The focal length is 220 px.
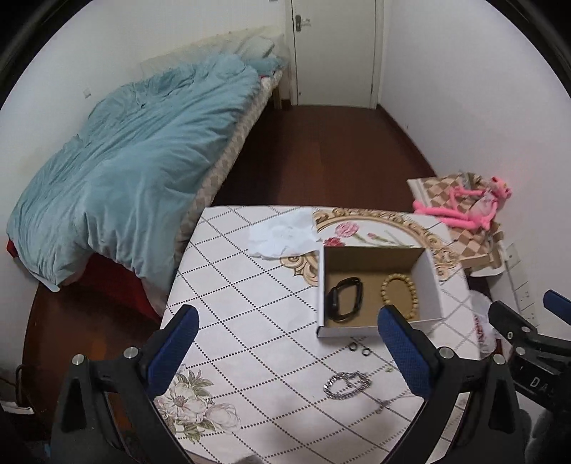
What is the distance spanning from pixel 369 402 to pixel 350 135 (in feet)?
5.73

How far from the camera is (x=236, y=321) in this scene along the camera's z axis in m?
0.33

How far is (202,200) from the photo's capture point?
52.8cm

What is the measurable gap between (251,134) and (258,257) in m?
1.56

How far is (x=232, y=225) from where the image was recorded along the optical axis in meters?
0.45

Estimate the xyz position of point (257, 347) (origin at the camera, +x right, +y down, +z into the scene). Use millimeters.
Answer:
(-43, 156, 299)

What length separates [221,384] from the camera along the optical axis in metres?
0.26

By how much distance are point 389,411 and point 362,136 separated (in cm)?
178.2

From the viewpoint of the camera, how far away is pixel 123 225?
30.9cm

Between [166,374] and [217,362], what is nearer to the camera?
[166,374]

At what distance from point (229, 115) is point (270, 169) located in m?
0.67

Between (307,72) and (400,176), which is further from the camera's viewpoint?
(307,72)

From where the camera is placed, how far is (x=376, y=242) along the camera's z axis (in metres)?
0.40

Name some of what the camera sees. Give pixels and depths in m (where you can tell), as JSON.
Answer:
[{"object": "silver chain", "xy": [345, 384]}, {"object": "bed", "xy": [124, 168], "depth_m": 0.337}]

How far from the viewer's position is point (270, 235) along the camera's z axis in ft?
1.35

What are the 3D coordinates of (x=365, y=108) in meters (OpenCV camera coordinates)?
(0.867, -1.474, 1.967)

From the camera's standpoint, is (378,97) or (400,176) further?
(378,97)

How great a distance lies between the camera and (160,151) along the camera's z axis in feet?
1.28
